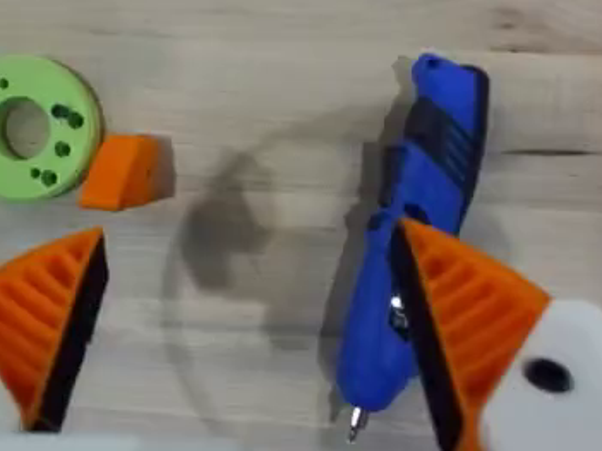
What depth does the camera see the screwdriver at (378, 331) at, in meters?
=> 0.353m
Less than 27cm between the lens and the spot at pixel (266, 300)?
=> No
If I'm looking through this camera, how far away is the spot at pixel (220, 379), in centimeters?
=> 39.6cm
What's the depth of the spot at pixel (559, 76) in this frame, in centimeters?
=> 38.9cm
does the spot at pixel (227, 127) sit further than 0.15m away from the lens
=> Yes
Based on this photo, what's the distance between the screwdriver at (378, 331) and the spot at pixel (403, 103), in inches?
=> 5.4in
